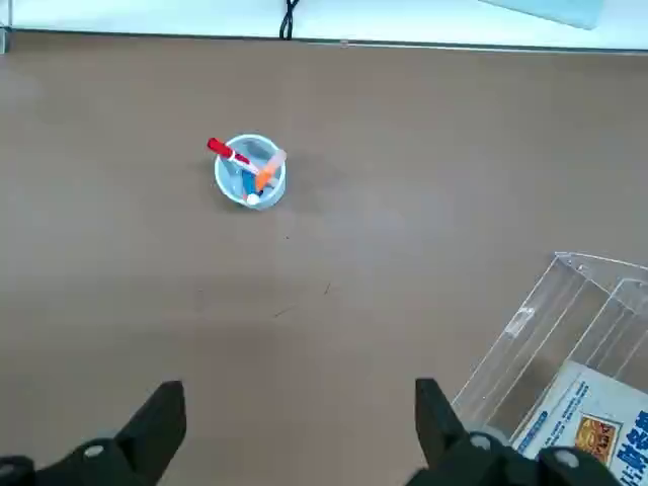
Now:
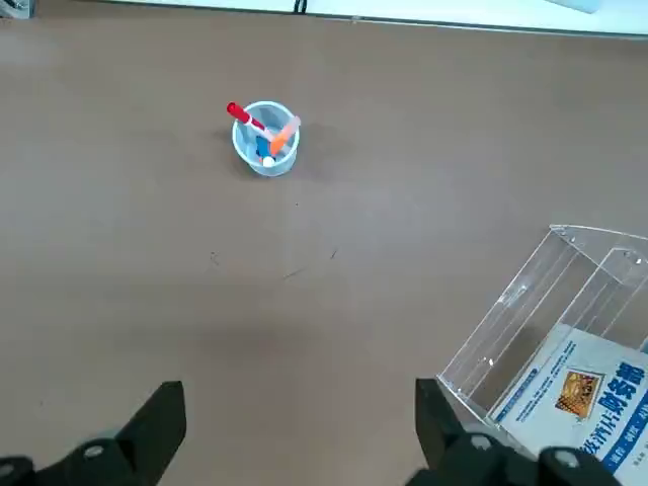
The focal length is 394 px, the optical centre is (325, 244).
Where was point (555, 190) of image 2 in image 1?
[559, 215]
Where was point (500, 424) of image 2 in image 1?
hidden
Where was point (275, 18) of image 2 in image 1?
[259, 45]
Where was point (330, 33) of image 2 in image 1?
[317, 59]
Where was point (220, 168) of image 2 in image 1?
[205, 202]
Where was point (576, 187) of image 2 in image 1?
[581, 211]
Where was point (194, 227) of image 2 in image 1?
[180, 264]
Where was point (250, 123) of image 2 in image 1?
[233, 157]
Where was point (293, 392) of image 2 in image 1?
[287, 436]
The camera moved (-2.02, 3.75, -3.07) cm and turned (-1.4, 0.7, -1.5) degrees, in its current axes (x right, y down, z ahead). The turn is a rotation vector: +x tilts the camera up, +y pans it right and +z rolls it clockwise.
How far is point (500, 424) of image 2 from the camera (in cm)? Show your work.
Same point in image 1: hidden, so can't triangulate
Depth by eye ≈ 53.3 cm
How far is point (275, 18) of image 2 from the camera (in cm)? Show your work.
Same point in image 1: (259, 45)
Lens distortion: small
Without the rotation = (259, 45) rotated by (1.4, -0.7, 1.5) degrees = (259, 31)
Shift in x = 259 - 275 = -16 px
Pixels from centre = 259 - 325 = -66 px
Depth = (focal length · move right - pixels from centre · move ahead) / shift = (394 · (-2.02) - (-66) · (-3.07)) / (-16) = (-795.88 - 202.62) / (-16) = -998.5 / (-16) = 62.4 cm
